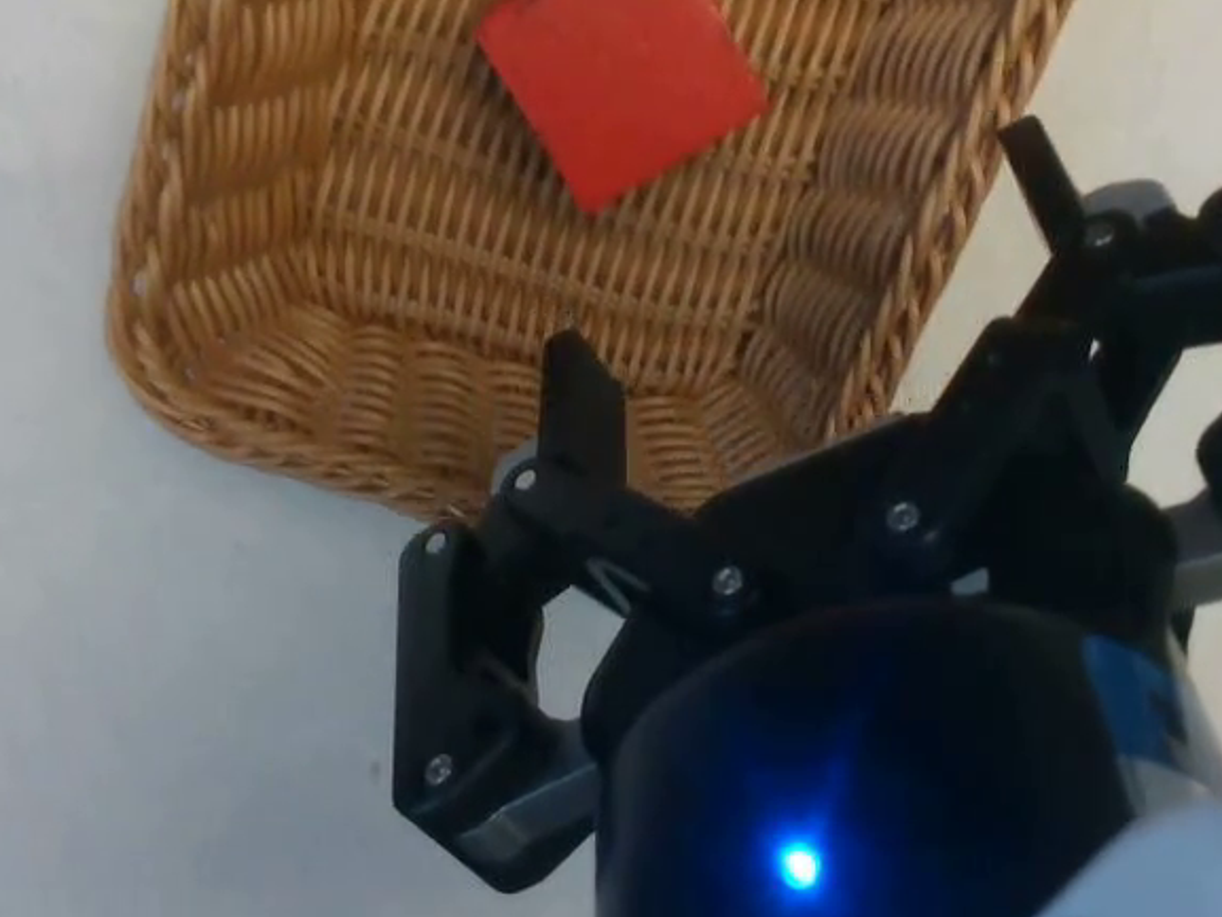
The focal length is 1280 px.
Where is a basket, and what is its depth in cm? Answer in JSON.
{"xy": [352, 250], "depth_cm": 36.2}
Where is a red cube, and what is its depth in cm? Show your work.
Location: (611, 45)
Opposite edges: (525, 115), (714, 3)
Apparent size = √((714 - 525)² + (115 - 3)²) = 220 px
Actual size ≈ 4.9 cm
Distance from the camera = focal length × actual size / apparent size = 1280 × 4.9 / 220 = 28.5 cm
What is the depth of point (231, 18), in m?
0.294
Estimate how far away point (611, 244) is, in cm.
36.3
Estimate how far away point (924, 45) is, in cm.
32.2
